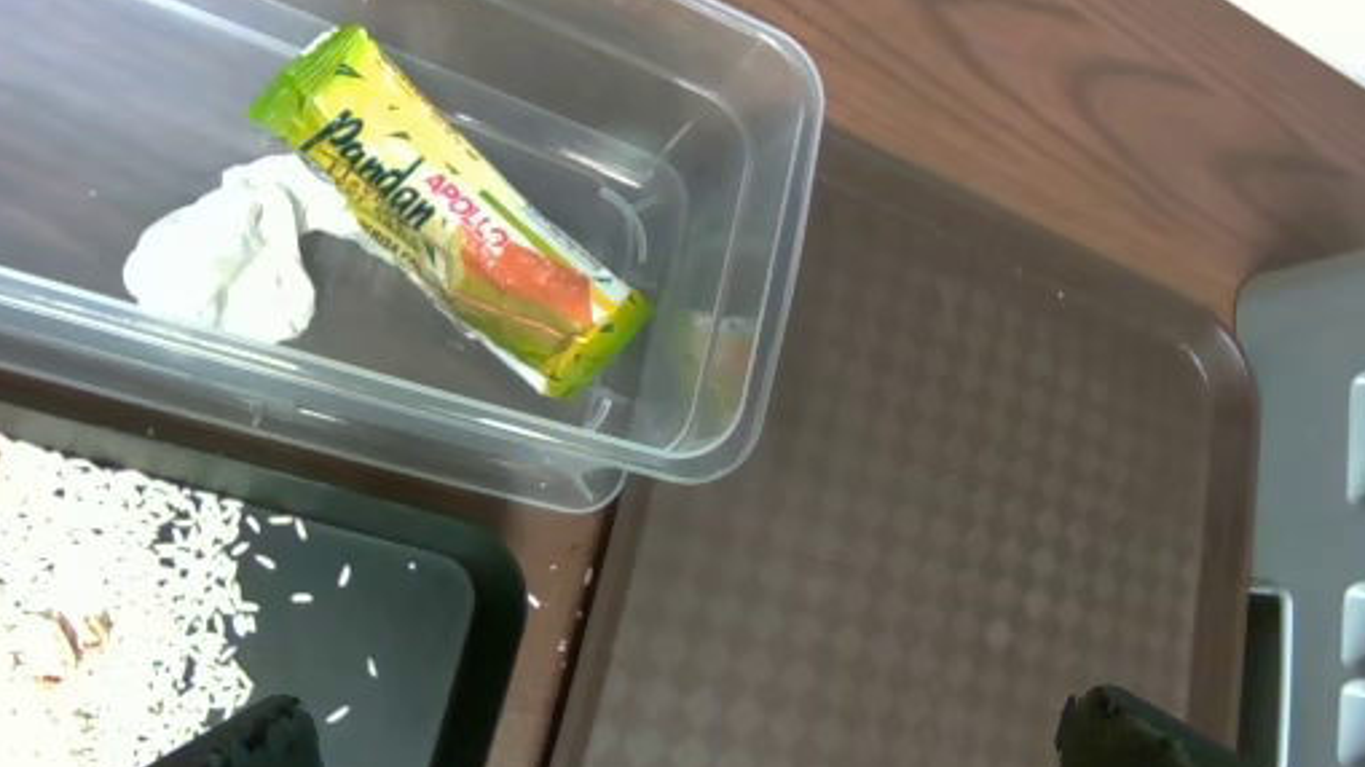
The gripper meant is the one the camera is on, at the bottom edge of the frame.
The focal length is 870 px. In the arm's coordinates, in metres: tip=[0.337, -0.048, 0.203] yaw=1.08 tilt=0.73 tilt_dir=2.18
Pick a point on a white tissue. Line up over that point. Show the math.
White tissue: pixel (226, 248)
Going straight down, the gripper lands at: (440, 637)
Error right in the picture ≈ -0.071 m
Error up in the picture ≈ 0.111 m
Picture right, in the arm's axes = (cos(yaw), sin(yaw)) = (cos(1.08), sin(1.08)) = (0.471, 0.882)
Picture up, in the arm's axes = (-sin(yaw), cos(yaw)) = (-0.882, 0.471)
Move = error right · picture right + error up · picture up = -0.071 · (0.471, 0.882) + 0.111 · (-0.882, 0.471) = (-0.131, -0.010) m
Target = tip + move = (0.337, -0.048) + (-0.131, -0.010) = (0.206, -0.058) m
Length of the move = √((-0.131)² + (-0.010)²) = 0.131 m
Already lined up (within 0.02 m)? 0.131 ≥ 0.02, so no
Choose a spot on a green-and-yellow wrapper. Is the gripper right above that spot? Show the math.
Green-and-yellow wrapper: pixel (451, 215)
Going straight down, the gripper lands at: (440, 637)
Error right in the picture ≈ -0.006 m
Error up in the picture ≈ 0.137 m
Picture right, in the arm's axes = (cos(yaw), sin(yaw)) = (cos(1.08), sin(1.08)) = (0.471, 0.882)
Picture up, in the arm's axes = (-sin(yaw), cos(yaw)) = (-0.882, 0.471)
Move = error right · picture right + error up · picture up = -0.006 · (0.471, 0.882) + 0.137 · (-0.882, 0.471) = (-0.124, 0.059) m
Target = tip + move = (0.337, -0.048) + (-0.124, 0.059) = (0.213, 0.011) m
Length of the move = √((-0.124)² + 0.059²) = 0.137 m
Lined up (within 0.02 m)? 0.137 ≥ 0.02, so no
